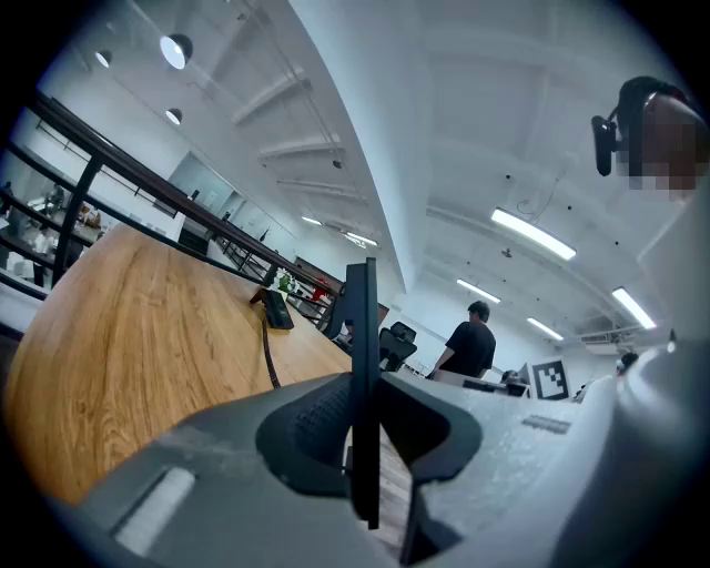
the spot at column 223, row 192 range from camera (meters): 4.48
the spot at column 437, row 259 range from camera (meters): 4.55
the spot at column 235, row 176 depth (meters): 4.09
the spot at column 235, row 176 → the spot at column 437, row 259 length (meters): 6.81
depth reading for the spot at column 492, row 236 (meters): 2.57
